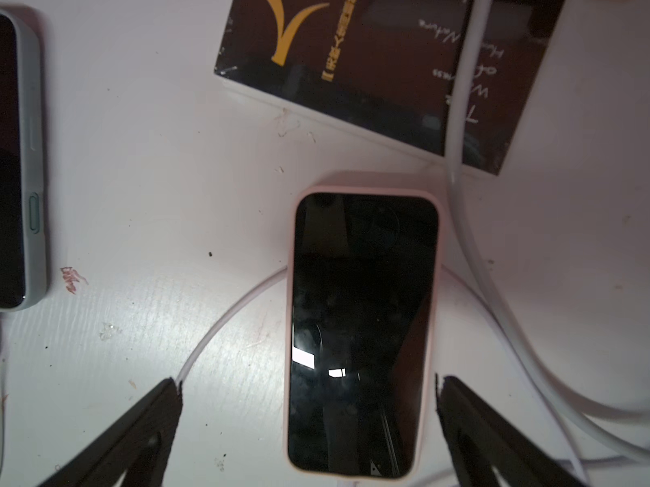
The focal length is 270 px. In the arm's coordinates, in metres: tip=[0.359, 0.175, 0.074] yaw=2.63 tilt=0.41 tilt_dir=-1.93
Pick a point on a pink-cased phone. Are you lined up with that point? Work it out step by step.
Pink-cased phone: at (362, 333)
Going straight down, the gripper lands at: (312, 337)
Gap right in the image ≈ 0.026 m
Gap up in the image ≈ 0.002 m
Image right, in the arm's axes = (cos(yaw), sin(yaw)) = (cos(2.63), sin(2.63)) = (-0.872, 0.490)
Image up, in the arm's axes = (-sin(yaw), cos(yaw)) = (-0.490, -0.872)
Move = gap right × image right + gap up × image up = 0.026 × (-0.872, 0.490) + 0.002 × (-0.490, -0.872) = (-0.024, 0.011) m
Target = tip + move = (0.359, 0.175) + (-0.024, 0.011) = (0.335, 0.186) m
Length of the move = √((-0.024)² + 0.011²) = 0.026 m
Lined up (within 0.02 m)? 0.026 ≥ 0.02, so no
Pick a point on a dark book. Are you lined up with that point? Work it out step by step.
Dark book: at (362, 63)
Going straight down, the gripper lands at: (312, 337)
Gap right in the image ≈ 0.024 m
Gap up in the image ≈ 0.126 m
Image right, in the arm's axes = (cos(yaw), sin(yaw)) = (cos(2.63), sin(2.63)) = (-0.872, 0.490)
Image up, in the arm's axes = (-sin(yaw), cos(yaw)) = (-0.490, -0.872)
Move = gap right × image right + gap up × image up = 0.024 × (-0.872, 0.490) + 0.126 × (-0.490, -0.872) = (-0.083, -0.098) m
Target = tip + move = (0.359, 0.175) + (-0.083, -0.098) = (0.276, 0.077) m
Length of the move = √((-0.083)² + (-0.098)²) = 0.128 m
Lined up (within 0.02 m)? 0.128 ≥ 0.02, so no
